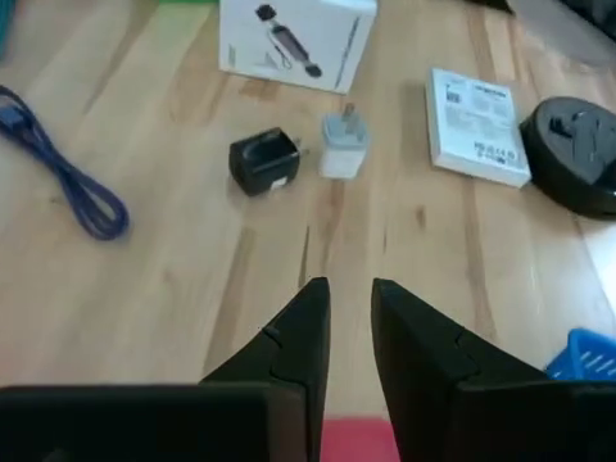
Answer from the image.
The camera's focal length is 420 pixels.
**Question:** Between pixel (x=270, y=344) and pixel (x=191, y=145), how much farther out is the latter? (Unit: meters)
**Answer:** 0.242 m

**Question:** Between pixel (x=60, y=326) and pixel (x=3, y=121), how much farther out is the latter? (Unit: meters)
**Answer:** 0.057 m

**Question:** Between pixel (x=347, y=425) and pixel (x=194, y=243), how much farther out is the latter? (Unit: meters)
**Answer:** 0.042 m

